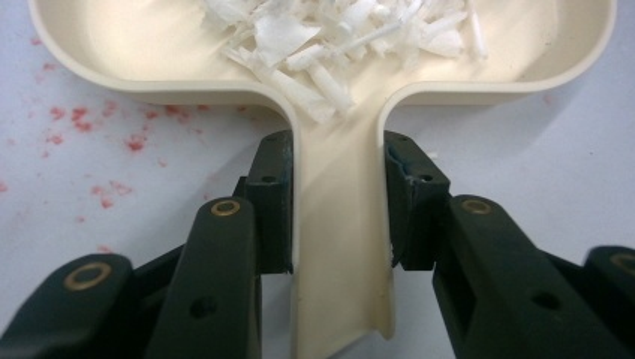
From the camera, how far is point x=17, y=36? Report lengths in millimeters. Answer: 109
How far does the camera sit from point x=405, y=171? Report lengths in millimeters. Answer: 75
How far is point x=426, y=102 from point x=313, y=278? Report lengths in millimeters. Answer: 63
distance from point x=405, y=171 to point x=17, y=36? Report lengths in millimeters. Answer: 134
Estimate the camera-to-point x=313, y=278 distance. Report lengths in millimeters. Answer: 95
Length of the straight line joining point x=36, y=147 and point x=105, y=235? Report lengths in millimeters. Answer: 37
